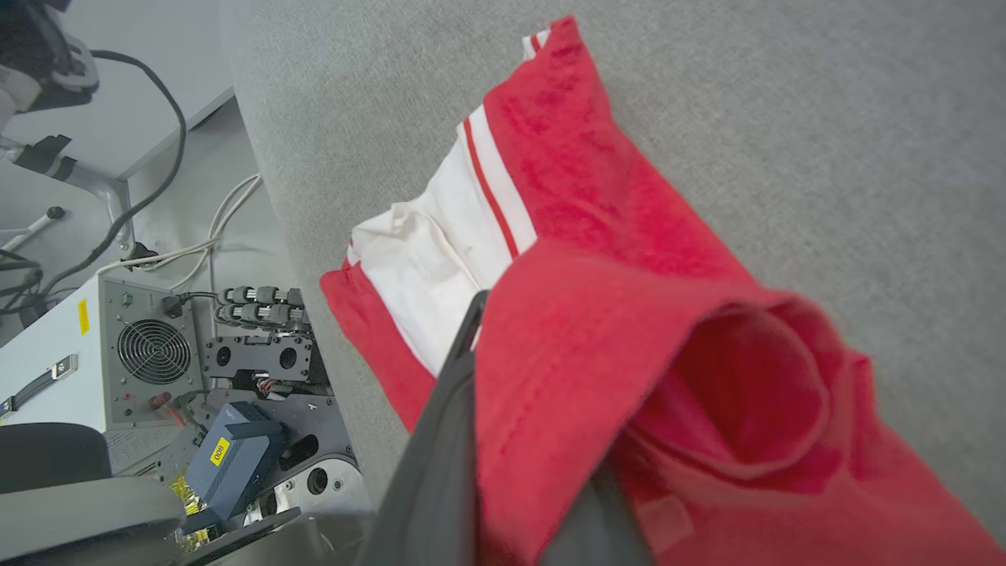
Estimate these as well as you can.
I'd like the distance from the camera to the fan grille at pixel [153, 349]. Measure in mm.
Close to 599 millimetres.
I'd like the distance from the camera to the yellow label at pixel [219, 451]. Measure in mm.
Close to 423 millimetres.
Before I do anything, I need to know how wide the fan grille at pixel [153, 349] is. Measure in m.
About 0.112 metres.
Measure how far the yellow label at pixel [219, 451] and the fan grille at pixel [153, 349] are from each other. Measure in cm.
Somewhere around 31.0 centimetres.
